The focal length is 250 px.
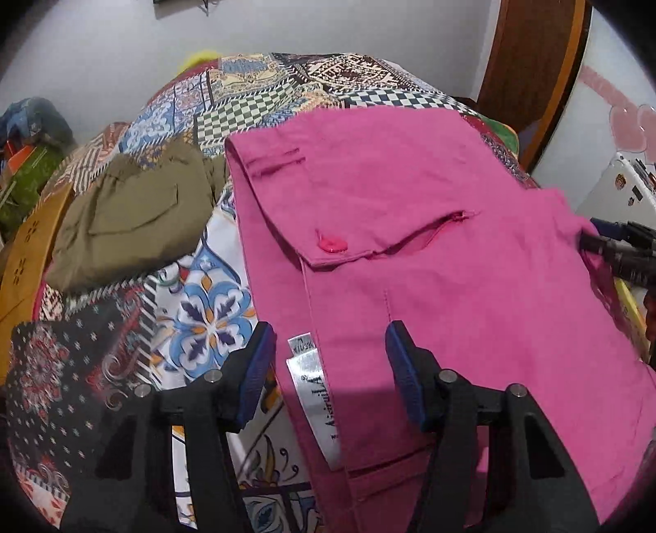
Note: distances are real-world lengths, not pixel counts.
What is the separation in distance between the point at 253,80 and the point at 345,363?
0.538 meters

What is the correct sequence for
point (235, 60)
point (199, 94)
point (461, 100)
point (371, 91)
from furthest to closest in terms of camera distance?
point (461, 100)
point (235, 60)
point (199, 94)
point (371, 91)

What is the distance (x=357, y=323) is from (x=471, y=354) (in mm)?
58

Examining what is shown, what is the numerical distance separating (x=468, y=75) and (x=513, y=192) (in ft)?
7.180

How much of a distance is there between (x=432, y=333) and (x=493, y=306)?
0.135 ft

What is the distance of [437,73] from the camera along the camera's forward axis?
1.378 metres

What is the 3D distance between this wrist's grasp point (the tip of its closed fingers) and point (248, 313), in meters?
0.053

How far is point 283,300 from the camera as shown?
136 mm

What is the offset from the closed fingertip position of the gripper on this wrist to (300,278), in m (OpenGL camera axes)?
(-0.016, 0.027, -0.010)

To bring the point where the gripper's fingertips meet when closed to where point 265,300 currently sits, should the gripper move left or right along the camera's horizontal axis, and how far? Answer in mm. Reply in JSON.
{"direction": "left", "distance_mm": 36}

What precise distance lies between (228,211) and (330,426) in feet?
0.545

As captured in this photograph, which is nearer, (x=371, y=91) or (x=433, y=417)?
(x=433, y=417)

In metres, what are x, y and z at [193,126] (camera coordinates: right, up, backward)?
(-0.246, 0.250, -0.360)

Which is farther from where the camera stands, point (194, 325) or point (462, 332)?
point (194, 325)

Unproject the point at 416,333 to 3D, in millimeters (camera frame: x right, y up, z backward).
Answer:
(41, -33, -112)

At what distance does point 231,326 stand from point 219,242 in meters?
0.064

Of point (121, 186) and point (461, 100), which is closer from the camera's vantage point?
point (121, 186)

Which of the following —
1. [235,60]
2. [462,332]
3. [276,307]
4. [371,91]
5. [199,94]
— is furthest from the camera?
[235,60]

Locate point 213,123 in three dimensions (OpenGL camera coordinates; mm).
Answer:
(-206, 251, -367)

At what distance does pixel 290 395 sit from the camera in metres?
0.102

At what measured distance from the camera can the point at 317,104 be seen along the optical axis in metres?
0.246

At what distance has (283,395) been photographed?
0.336ft

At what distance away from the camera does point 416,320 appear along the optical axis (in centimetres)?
11.6

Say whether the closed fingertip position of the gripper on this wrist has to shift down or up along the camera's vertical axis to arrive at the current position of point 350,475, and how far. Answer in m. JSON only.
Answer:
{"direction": "down", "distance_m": 0.051}

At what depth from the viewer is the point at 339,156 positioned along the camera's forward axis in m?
0.194

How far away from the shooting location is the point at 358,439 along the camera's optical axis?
82 mm

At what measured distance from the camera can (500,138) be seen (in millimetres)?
301
